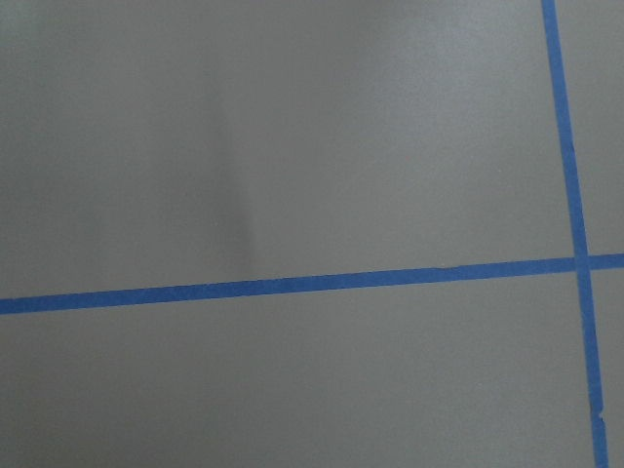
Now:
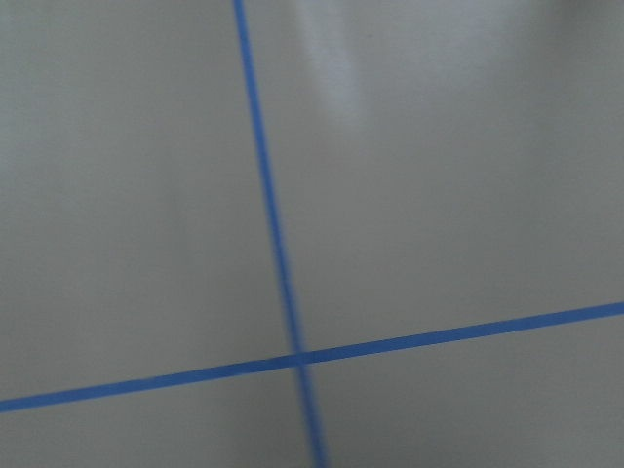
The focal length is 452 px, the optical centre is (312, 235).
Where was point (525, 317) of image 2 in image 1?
[308, 274]
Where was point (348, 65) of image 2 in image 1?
out of view
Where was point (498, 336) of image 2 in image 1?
[271, 296]
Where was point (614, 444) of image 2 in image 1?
[396, 435]
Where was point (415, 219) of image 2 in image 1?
[184, 139]
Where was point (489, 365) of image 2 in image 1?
[255, 331]
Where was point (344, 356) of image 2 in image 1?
[70, 308]
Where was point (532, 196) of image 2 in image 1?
[339, 122]
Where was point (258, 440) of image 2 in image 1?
out of view
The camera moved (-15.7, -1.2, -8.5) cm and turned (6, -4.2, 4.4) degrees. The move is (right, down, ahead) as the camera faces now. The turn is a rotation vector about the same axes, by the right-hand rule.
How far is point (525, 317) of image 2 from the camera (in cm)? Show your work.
Match in image 1: (308, 274)
Lens distortion: small
With the camera's turn undone = (308, 274) rotated by (-6, 4.2, -4.4) degrees = (346, 321)
Shift in x = 346 − 525 = -179 px
Pixels from centre = 346 − 312 = 34 px
Depth = (focal length × move right − pixels from centre × move ahead) / shift = (452 × (-15.7) − 34 × (-8.5)) / (-179) = (-7096.4 − (-289)) / (-179) = -6807.4 / (-179) = 38.0 cm
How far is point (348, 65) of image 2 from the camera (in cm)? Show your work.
Match in image 1: out of view, so can't triangulate
Depth ≈ 42.1 cm
